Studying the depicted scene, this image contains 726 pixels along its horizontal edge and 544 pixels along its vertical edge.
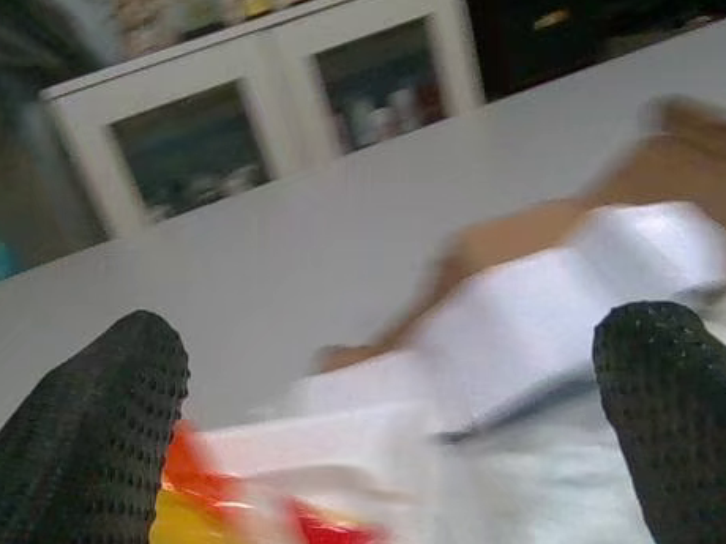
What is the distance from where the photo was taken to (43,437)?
0.064m

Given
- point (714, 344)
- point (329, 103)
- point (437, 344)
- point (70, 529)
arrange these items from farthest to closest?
point (329, 103) > point (437, 344) > point (714, 344) > point (70, 529)

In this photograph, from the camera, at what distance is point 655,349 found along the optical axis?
0.286 feet

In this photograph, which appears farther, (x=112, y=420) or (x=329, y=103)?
(x=329, y=103)

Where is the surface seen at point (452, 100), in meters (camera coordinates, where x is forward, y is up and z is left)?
(1.227, 0.322, -0.166)

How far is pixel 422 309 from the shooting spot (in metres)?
0.300

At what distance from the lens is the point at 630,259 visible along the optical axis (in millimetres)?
264

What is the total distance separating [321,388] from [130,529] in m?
0.223

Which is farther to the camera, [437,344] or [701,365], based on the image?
[437,344]

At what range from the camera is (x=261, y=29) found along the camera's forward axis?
106.8cm

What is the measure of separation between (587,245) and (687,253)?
0.125ft

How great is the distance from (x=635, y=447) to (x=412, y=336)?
0.201 m

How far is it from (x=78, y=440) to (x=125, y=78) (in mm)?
1061

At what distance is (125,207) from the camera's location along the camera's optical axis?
105.7 centimetres

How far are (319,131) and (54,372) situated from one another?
110.4 centimetres

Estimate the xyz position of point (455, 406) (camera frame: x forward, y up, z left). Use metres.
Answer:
(0.260, -0.054, -0.037)

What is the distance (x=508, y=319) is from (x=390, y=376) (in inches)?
2.34

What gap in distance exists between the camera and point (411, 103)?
1242mm

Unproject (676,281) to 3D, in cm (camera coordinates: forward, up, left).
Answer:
(24.9, -0.4, -11.9)

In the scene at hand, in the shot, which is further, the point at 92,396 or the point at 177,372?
the point at 177,372

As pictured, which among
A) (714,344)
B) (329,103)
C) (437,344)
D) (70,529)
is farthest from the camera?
(329,103)

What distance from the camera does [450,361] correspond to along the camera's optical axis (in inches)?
10.63

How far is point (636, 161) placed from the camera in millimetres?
310
